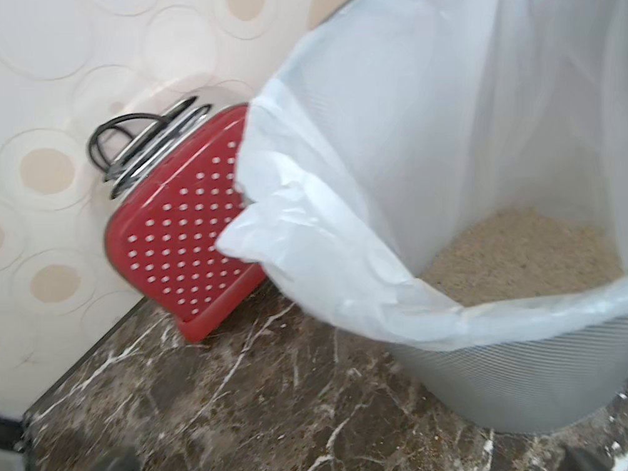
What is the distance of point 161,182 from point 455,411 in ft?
1.214

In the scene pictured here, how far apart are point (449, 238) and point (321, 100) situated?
0.746ft

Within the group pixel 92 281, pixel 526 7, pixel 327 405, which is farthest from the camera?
pixel 92 281

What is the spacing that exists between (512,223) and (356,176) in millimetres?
197

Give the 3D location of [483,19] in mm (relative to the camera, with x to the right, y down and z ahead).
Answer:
(120, -143, 284)

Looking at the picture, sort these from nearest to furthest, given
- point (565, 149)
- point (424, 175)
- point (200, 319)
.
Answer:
point (565, 149), point (424, 175), point (200, 319)

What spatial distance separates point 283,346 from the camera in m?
0.513

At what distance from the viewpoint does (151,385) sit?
0.577m

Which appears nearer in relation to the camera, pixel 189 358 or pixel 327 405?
pixel 327 405

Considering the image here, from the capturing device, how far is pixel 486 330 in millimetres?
132

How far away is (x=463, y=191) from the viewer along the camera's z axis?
41.0 cm

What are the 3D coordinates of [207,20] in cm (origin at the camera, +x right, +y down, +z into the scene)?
(-14.0, -27.2, 57.7)

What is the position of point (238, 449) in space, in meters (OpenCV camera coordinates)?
(-0.080, 0.219, 0.470)

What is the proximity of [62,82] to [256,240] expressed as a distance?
46.5 cm

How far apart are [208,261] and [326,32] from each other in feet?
1.034

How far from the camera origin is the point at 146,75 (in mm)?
570

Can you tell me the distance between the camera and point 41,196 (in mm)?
570

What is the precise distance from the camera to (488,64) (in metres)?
0.304

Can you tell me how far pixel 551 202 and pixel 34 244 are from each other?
0.637m

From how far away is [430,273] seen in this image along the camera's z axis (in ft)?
1.463

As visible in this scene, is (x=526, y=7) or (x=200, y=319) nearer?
(x=526, y=7)

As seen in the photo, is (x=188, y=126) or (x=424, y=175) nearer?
(x=424, y=175)

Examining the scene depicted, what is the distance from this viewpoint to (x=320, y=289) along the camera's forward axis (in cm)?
16.8
